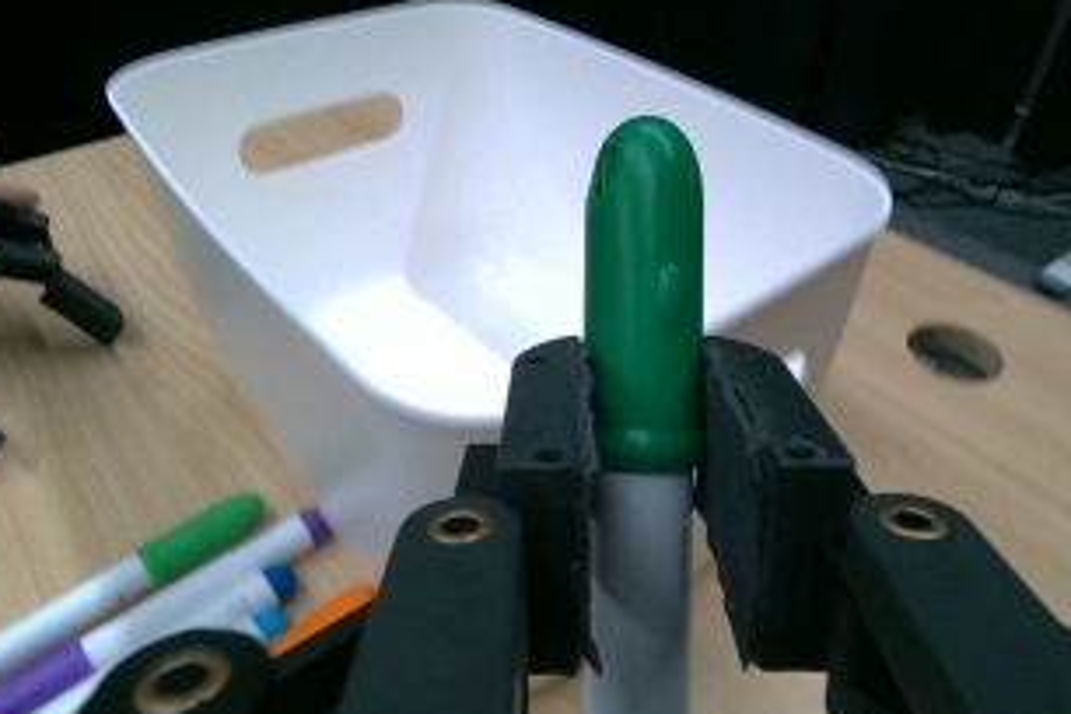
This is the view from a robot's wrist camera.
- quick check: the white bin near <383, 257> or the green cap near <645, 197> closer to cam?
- the green cap
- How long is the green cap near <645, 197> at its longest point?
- approximately 0.046 meters
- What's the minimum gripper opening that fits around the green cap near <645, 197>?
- approximately 0.015 meters
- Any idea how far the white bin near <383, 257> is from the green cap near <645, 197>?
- approximately 0.340 meters
